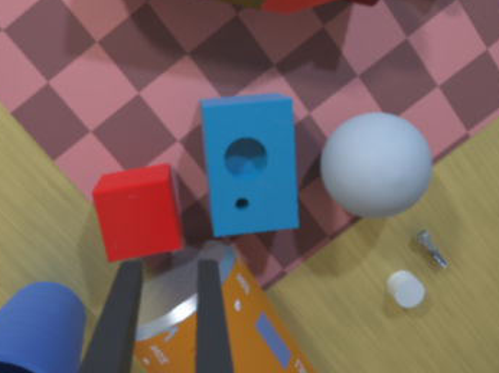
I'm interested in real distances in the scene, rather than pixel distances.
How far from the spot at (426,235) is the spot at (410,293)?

1.5in

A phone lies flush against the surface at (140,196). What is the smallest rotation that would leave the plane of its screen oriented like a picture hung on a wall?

90 deg

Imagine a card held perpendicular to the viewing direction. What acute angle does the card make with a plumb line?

72 deg

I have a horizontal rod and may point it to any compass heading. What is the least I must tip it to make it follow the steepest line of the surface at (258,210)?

0 deg

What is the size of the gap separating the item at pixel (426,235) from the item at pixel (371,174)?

1.6in

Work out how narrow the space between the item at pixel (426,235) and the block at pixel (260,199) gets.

3.3in

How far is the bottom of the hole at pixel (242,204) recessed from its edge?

0.4in

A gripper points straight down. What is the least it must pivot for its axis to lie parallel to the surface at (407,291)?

89 deg

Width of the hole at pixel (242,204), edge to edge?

0.3in

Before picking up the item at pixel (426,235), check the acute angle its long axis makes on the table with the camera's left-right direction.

53 deg

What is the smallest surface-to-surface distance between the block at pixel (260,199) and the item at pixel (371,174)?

0.7in

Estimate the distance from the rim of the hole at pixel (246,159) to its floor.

0.4in

